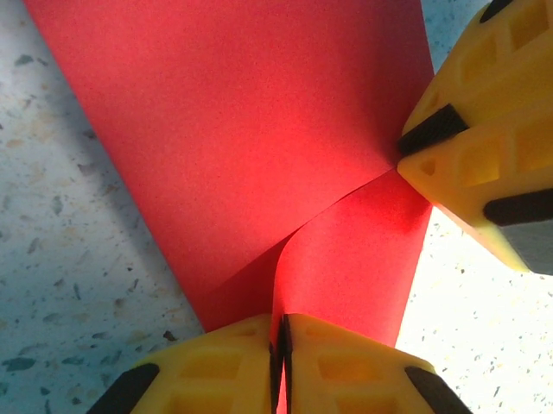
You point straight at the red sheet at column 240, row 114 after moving 1 centimetre to the left and 6 centimetres up.
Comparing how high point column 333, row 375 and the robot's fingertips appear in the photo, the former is lower.
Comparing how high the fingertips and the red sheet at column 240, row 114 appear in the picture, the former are lower.
